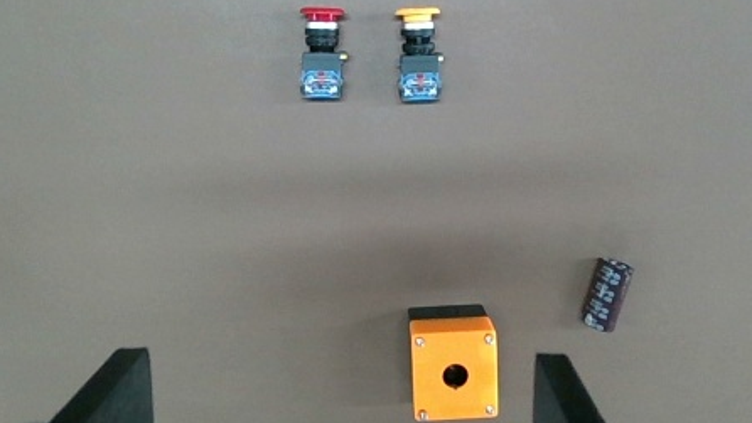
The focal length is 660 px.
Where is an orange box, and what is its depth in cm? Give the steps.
Location: (452, 339)
Edges: (452, 305), (457, 418)
Span in pixels = sqrt((457 - 452)^2 + (418 - 305)^2) = 113 px
Actual span: about 9.6 cm
Depth = focal length * actual span / span in pixels = 660 * 9.6 / 113 = 56.1 cm
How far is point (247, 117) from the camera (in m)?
0.586
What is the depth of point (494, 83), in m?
0.590
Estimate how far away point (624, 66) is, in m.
0.591
